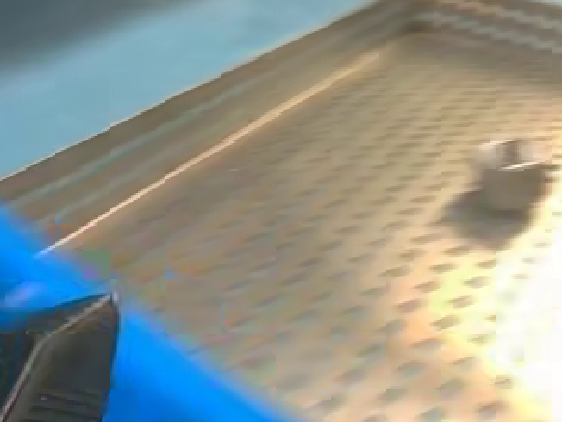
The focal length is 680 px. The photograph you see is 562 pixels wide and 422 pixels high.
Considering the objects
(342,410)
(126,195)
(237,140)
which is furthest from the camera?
(237,140)

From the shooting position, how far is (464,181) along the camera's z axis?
0.349m

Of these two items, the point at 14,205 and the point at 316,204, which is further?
the point at 316,204

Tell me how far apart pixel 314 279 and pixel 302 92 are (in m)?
0.182

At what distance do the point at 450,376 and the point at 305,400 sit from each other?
53mm

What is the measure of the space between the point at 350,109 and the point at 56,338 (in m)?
0.351

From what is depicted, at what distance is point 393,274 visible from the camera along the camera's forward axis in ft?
0.932

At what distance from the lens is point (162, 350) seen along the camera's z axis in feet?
0.547

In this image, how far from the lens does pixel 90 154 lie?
0.986ft

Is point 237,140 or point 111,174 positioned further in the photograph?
point 237,140

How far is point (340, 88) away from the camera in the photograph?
0.440 meters

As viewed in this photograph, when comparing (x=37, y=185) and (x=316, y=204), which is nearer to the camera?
(x=37, y=185)

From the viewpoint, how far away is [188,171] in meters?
0.346

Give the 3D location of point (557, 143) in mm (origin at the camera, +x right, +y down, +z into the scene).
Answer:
(159, -38, 389)

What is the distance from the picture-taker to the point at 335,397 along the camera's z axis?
22.6cm

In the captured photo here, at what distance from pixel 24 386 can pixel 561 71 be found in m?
0.482

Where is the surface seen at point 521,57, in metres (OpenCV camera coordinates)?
(0.175, -0.112, 0.497)

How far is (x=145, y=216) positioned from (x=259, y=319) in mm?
87

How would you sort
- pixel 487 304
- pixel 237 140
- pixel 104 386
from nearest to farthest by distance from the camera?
pixel 104 386 → pixel 487 304 → pixel 237 140

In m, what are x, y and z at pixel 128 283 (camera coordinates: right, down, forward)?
(-0.062, 0.030, 0.273)

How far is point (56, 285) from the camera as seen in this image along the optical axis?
0.182 metres

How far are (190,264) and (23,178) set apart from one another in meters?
0.077

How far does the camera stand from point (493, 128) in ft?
1.317
